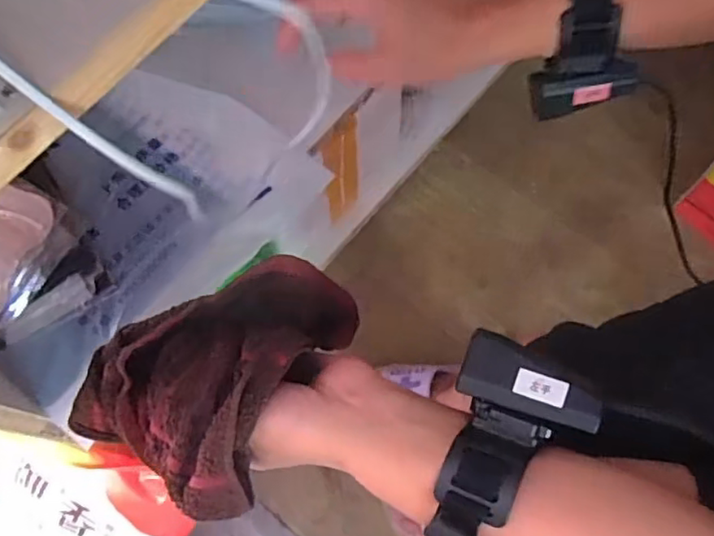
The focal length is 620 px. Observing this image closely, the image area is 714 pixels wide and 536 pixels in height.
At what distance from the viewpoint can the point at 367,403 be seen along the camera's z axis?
30.1 centimetres

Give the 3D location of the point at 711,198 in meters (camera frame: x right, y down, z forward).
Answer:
(0.504, -0.098, 0.867)

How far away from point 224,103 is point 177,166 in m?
0.061

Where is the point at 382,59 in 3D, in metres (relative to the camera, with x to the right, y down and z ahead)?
(0.017, -0.135, 0.419)

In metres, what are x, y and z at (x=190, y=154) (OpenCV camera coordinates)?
(-0.131, -0.088, 0.506)

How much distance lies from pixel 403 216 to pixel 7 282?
60.3 cm

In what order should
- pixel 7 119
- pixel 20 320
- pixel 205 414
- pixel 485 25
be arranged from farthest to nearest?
1. pixel 20 320
2. pixel 485 25
3. pixel 205 414
4. pixel 7 119

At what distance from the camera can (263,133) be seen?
19.38 inches

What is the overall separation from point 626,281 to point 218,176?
689 mm

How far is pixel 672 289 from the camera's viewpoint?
3.043 ft

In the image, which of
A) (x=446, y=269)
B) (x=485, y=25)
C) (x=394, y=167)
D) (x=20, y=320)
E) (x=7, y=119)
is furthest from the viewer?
(x=446, y=269)

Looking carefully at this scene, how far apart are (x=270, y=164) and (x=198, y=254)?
88 millimetres

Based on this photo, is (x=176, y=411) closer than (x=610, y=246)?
Yes

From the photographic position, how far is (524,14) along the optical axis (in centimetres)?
39.6

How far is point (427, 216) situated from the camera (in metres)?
0.961

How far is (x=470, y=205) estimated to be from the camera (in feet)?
3.204

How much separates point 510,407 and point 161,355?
18.9cm

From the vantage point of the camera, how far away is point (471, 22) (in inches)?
15.94

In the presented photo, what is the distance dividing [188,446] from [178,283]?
0.184 m

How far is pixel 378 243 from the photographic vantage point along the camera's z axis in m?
0.930

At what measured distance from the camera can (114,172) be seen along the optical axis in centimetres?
49.9

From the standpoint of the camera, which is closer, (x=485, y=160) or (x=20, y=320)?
(x=20, y=320)

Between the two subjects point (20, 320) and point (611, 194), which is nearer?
point (20, 320)
